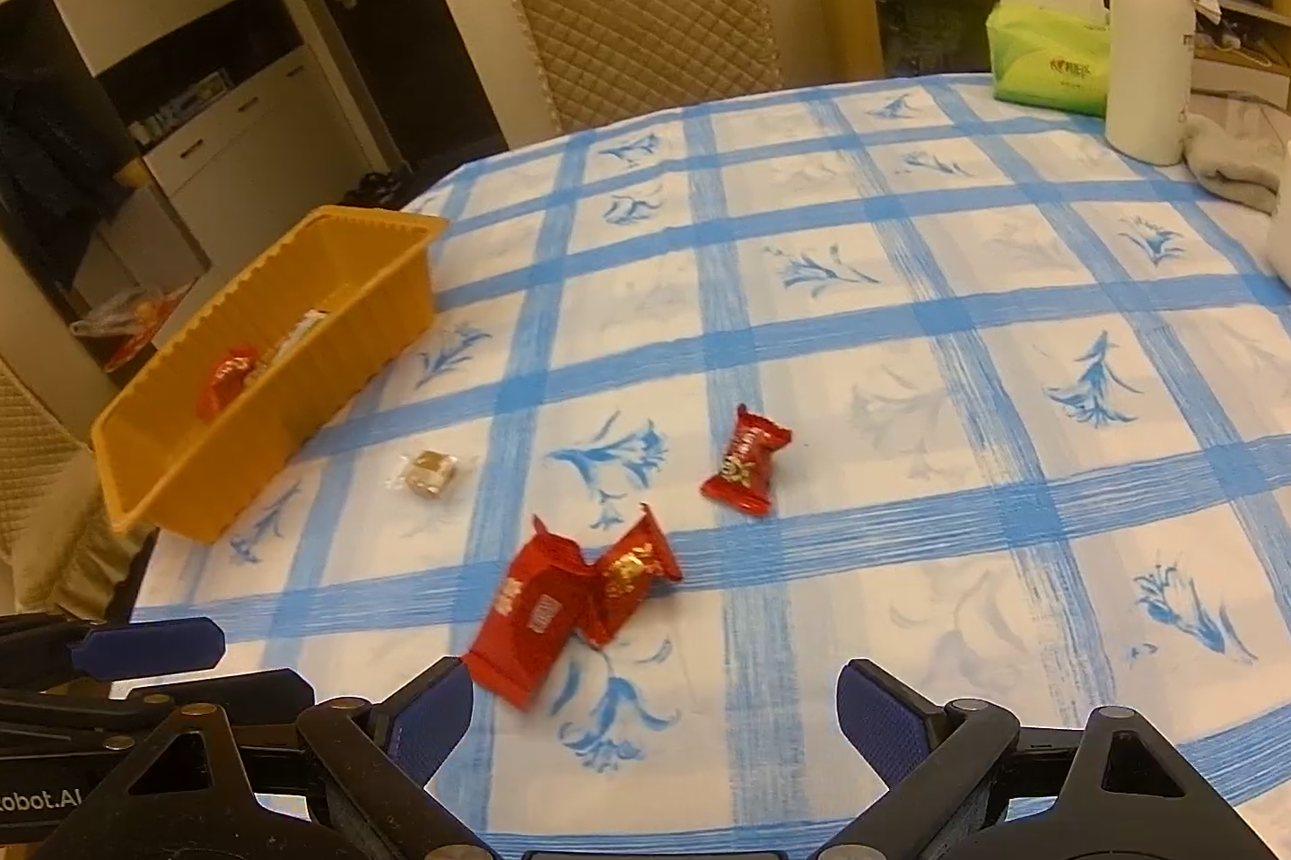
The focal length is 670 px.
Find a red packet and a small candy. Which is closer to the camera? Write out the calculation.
Red packet: at (743, 480), depth ≈ 26.3 cm
Small candy: at (548, 585), depth ≈ 23.7 cm
Compare the depths: 23.7 < 26.3
Closer to the camera: small candy
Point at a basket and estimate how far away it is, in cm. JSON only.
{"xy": [174, 472], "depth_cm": 29.6}
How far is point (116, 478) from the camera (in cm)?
32.6
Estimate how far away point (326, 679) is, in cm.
27.2
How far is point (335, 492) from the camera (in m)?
0.35
